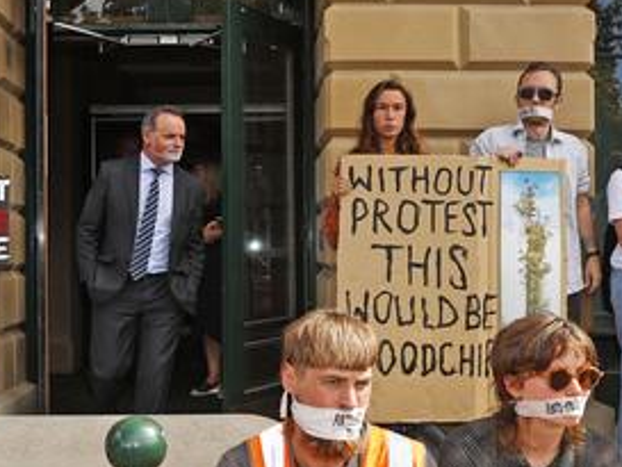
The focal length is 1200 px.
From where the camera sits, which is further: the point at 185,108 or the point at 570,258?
the point at 185,108

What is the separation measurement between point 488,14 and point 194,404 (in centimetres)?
384

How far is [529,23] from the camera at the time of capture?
7.50 metres

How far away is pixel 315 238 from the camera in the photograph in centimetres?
833

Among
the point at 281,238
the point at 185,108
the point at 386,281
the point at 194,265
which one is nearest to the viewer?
the point at 386,281

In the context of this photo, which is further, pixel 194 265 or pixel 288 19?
pixel 288 19

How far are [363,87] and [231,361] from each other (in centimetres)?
192

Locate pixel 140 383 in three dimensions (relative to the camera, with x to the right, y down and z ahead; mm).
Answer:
(-999, 878, 6946)

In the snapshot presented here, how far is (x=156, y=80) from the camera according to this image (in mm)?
12885

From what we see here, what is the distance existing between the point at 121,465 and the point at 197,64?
994 cm

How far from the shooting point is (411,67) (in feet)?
24.5

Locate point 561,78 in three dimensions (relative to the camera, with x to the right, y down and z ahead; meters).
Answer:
(1.53, -0.95, 7.48)

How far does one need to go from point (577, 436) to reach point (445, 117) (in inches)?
161

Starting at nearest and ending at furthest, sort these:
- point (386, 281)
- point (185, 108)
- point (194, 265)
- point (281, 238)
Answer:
1. point (386, 281)
2. point (194, 265)
3. point (281, 238)
4. point (185, 108)

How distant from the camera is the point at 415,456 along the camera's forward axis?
3303 mm

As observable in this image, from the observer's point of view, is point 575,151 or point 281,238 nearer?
point 575,151

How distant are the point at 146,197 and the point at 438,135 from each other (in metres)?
1.85

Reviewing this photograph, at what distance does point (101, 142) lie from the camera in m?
12.4

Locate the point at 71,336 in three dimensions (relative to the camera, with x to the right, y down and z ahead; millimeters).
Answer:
(-2358, 1011, 11682)

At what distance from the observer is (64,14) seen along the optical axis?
860 centimetres

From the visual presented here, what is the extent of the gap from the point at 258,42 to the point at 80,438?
459 cm

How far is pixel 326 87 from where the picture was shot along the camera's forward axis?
7480mm

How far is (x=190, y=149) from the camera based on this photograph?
12156mm
